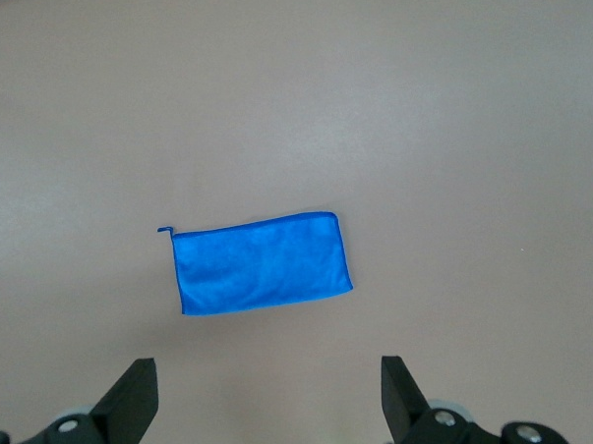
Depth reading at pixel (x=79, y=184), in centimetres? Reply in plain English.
About 64.2 centimeters from the camera.
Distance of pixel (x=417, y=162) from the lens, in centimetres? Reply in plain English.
Pixel (x=417, y=162) sits about 64.5 centimeters away.
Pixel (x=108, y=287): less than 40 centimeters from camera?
No
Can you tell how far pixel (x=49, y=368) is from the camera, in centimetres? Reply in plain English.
Somewhere near 66.9 centimeters.
